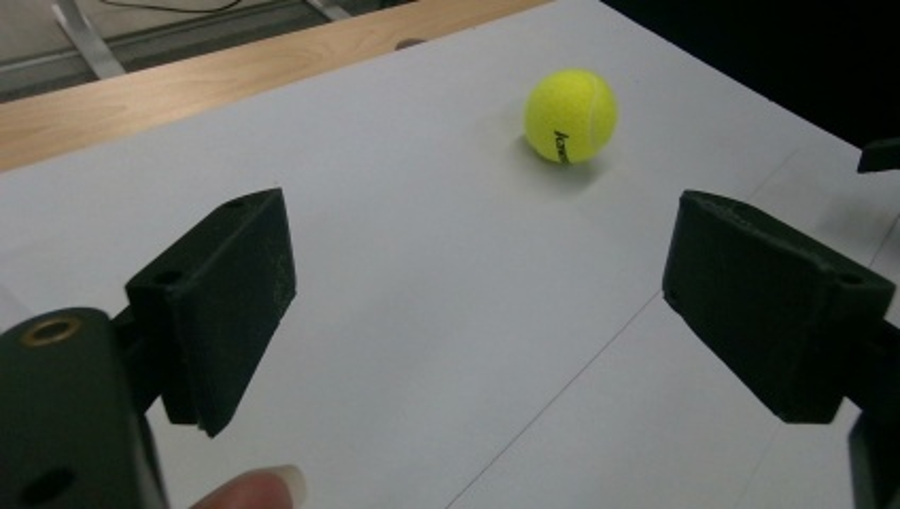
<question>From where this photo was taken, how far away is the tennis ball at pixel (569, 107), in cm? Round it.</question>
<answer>31 centimetres</answer>
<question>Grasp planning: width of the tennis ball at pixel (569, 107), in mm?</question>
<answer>63 millimetres</answer>
